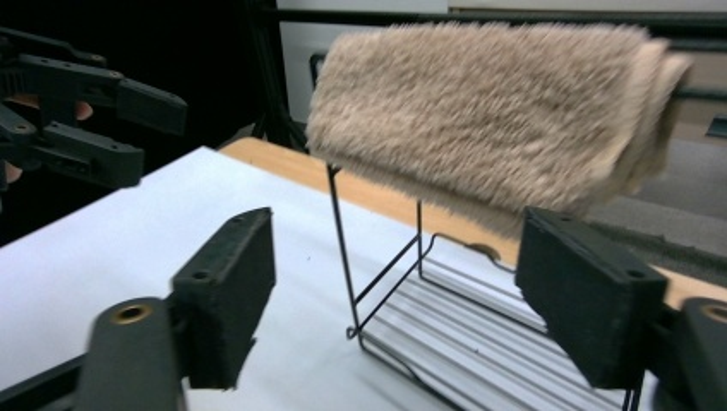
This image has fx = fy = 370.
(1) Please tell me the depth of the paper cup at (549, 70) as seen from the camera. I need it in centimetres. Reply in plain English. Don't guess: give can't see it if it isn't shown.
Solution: can't see it
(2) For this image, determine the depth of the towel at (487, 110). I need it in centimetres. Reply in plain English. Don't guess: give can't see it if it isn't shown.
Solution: It's 13.0 cm away.
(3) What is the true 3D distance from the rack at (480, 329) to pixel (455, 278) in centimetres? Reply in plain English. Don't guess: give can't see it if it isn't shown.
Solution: About 6.5 cm apart.
